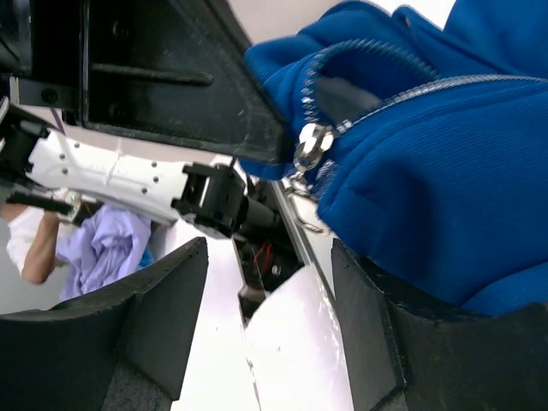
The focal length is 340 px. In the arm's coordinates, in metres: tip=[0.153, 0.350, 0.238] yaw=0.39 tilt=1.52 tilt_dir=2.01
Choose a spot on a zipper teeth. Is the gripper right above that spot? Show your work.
Zipper teeth: at (387, 50)
Where the gripper would land: (455, 338)
Offset right in the picture ≈ 0.083 m, after correcting for the viewing angle (in raw pixels, the point is left of the landing spot)
Offset up in the picture ≈ 0.032 m
Picture right, in the arm's axes = (cos(yaw), sin(yaw)) = (cos(0.39), sin(0.39)) = (0.925, 0.380)
Picture up, in the arm's axes = (-sin(yaw), cos(yaw)) = (-0.380, 0.925)
Move = offset right * picture right + offset up * picture up = 0.083 * (0.925, 0.380) + 0.032 * (-0.380, 0.925) = (0.065, 0.061) m
Goal = tip + move = (0.153, 0.350) + (0.065, 0.061) = (0.218, 0.411) m
Distance to move = sqrt(0.065^2 + 0.061^2) = 0.089 m
Lined up (within 0.02 m)? 0.089 >= 0.02, so no
